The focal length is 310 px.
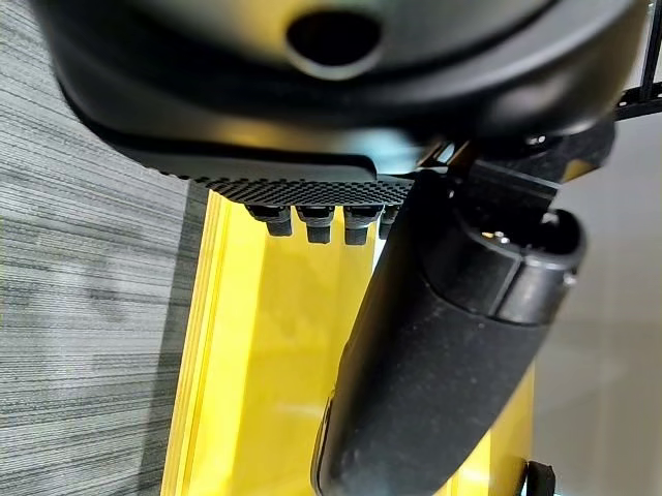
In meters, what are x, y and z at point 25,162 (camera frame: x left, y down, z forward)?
(0.484, -0.147, 0.460)

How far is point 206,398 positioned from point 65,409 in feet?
0.83

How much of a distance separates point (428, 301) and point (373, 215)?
92mm

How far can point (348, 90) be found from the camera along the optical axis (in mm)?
48

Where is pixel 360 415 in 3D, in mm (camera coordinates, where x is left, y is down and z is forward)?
(-3, 38, 76)

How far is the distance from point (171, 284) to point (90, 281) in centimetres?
12.9

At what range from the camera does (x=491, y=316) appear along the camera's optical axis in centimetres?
6.0

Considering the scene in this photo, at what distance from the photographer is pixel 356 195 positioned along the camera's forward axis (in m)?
0.10

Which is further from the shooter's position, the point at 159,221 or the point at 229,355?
the point at 159,221

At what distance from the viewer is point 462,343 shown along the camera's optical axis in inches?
2.52

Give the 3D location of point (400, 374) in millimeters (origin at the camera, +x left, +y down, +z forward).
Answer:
(-12, 25, 69)

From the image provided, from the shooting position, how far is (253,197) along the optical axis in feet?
0.33

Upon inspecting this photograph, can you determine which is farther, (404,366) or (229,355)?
(229,355)

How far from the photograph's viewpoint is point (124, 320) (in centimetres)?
56.5

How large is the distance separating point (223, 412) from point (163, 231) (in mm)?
361

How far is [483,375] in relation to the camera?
0.216 ft

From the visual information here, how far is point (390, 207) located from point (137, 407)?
66.7cm

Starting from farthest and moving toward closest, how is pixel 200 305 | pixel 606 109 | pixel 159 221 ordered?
pixel 159 221, pixel 200 305, pixel 606 109

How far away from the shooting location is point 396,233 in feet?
0.22

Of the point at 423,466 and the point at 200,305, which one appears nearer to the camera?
the point at 423,466

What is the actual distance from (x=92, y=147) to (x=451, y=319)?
68.0 centimetres

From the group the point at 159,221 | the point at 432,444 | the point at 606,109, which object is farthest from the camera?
the point at 159,221

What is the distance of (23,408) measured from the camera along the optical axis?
0.46 meters
